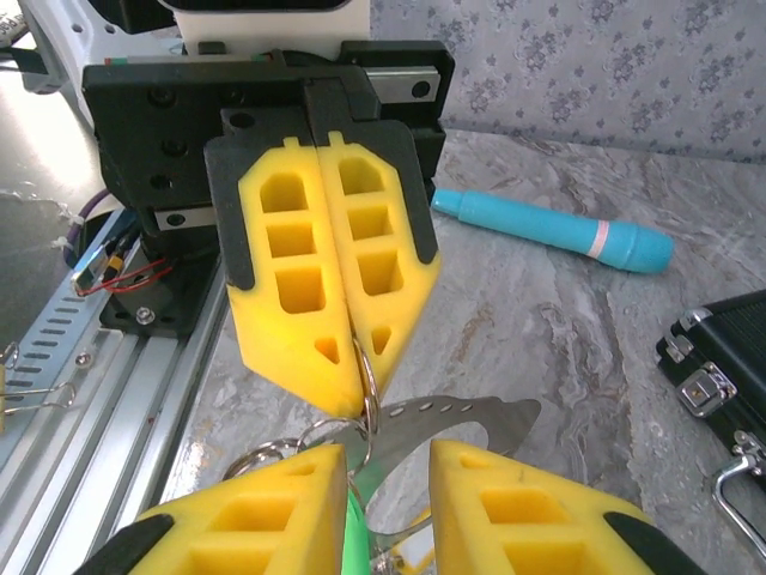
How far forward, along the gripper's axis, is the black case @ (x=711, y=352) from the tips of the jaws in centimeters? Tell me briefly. Roughly 20.7 centimeters ahead of the tips.
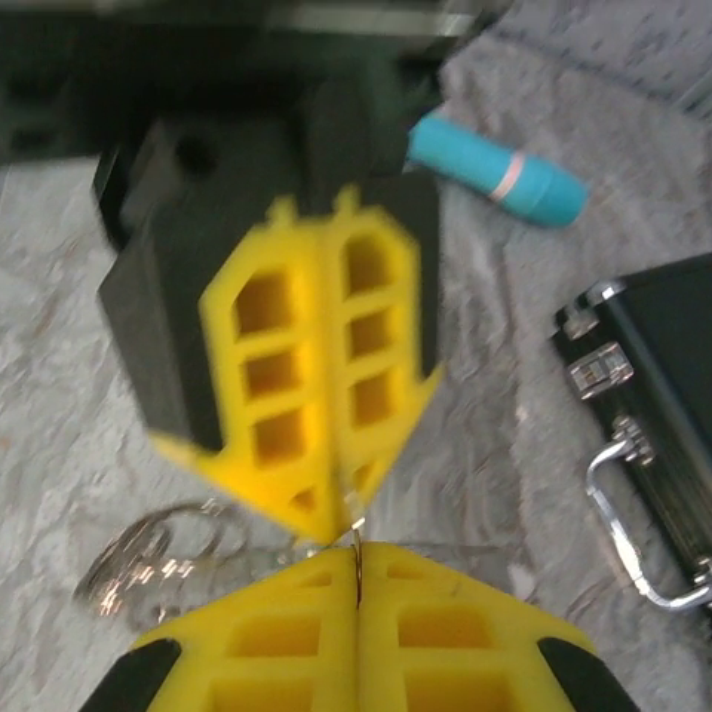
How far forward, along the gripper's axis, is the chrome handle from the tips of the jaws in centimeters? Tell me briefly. Roughly 17.8 centimeters ahead of the tips.
